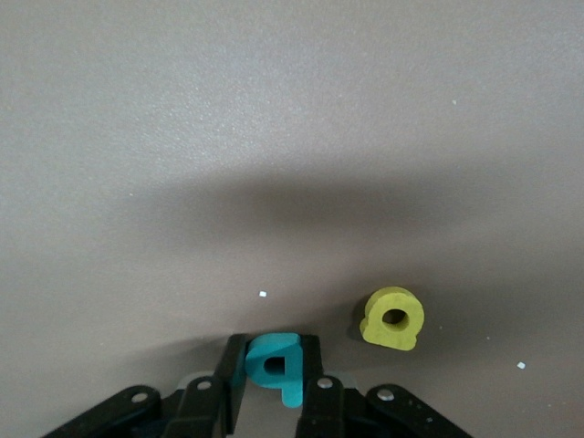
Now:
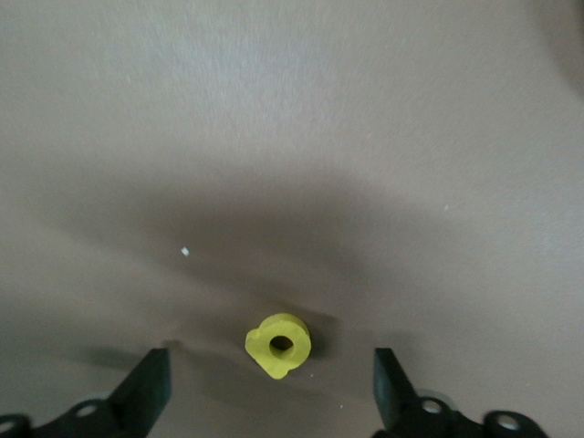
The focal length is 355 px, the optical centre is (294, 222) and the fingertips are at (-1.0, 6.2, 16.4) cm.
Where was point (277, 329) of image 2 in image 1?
[382, 306]
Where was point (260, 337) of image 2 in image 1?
[371, 322]
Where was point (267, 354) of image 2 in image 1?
[387, 333]
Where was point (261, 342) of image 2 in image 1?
[375, 326]
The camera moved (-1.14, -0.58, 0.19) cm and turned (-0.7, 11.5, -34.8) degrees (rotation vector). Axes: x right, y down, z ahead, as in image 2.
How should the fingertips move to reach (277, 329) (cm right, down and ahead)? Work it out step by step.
In image 1: (382, 306)
Lens distortion: small
With the camera's turn undone = (382, 306) rotated by (0.7, -11.5, 34.8) degrees = (252, 314)
Parallax in x = 252 - 277 = -25 px
Pixels from centre = 252 - 294 = -42 px
Depth = (focal length * move right - pixels from centre * move ahead) / parallax = (355 * (-1.14) - (-42) * 0.19) / (-25) = (-404.7 - (-7.98)) / (-25) = -396.72 / (-25) = 15.9 cm
Right of the camera = (x - centre x) * depth / focal length = (277 - 294) * 15.9 / 355 = -0.8 cm
Down from the camera = (y - centre y) * depth / focal length = (329 - 222) * 15.9 / 355 = 4.8 cm
From the fingertips = (right, down, depth) - fingertips = (-0.8, 4.8, 15.9) - (-1.0, 6.2, 16.4) = (0.2, -1.4, -0.5) cm
Would closing now pinch that exact spot? maybe
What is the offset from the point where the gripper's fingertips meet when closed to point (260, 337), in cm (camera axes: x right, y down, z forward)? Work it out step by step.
In image 1: (371, 322)
Lens distortion: small
With the camera's turn undone = (371, 322) rotated by (0.7, -11.5, 34.8) degrees = (234, 322)
Parallax in x = 234 - 260 = -26 px
Pixels from centre = 234 - 294 = -60 px
Depth = (focal length * move right - pixels from centre * move ahead) / parallax = (355 * (-1.14) - (-60) * 0.19) / (-26) = (-404.7 - (-11.4)) / (-26) = -393.3 / (-26) = 15.1 cm
Right of the camera = (x - centre x) * depth / focal length = (260 - 294) * 15.1 / 355 = -1.4 cm
Down from the camera = (y - centre y) * depth / focal length = (337 - 222) * 15.1 / 355 = 4.9 cm
From the fingertips = (right, down, depth) - fingertips = (-1.4, 4.9, 15.1) - (-1.0, 6.2, 16.4) = (-0.4, -1.3, -1.3) cm
Would closing now pinch that exact spot? maybe
